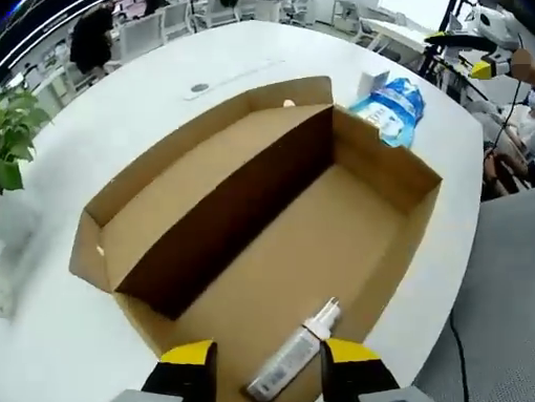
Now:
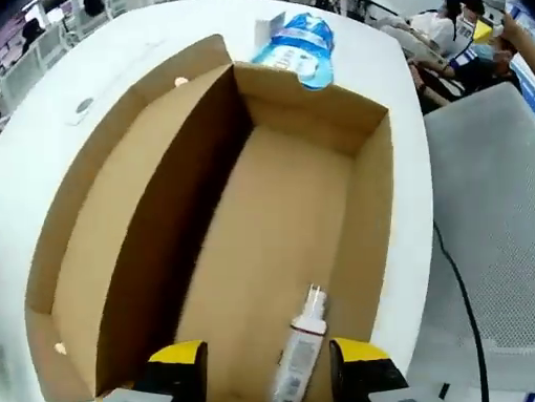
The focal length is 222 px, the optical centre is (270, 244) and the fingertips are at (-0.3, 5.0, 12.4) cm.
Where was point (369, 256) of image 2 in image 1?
[383, 291]
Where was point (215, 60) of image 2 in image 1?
[320, 97]
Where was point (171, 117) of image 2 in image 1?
[271, 129]
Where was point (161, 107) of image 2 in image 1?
[265, 118]
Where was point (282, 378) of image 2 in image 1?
[271, 366]
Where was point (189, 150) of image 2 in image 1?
[277, 159]
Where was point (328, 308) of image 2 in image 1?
[338, 323]
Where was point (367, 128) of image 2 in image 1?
[421, 191]
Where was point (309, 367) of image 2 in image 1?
[300, 365]
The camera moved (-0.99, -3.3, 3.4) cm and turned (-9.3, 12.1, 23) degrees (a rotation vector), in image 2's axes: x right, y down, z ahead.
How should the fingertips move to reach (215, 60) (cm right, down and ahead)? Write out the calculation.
Match in image 1: (320, 97)
Lens distortion: too large to triangulate
Depth by eye ~ 15.2 cm
Right of the camera ~ -5.2 cm
Down from the camera ~ -17.5 cm
Offset = (right, down, depth) - fingertips = (-5.2, -17.5, 15.2) - (-0.3, 5.0, 12.4) = (-4.9, -22.5, 2.8) cm
Between the fingers? no
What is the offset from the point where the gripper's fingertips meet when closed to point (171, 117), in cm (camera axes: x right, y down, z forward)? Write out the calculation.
Match in image 1: (271, 129)
Lens distortion: too large to triangulate
Depth by eye ~ 14.5 cm
Right of the camera ~ -8.0 cm
Down from the camera ~ -10.3 cm
Offset = (right, down, depth) - fingertips = (-8.0, -10.3, 14.5) - (-0.3, 5.0, 12.4) = (-7.7, -15.3, 2.1) cm
Between the fingers? no
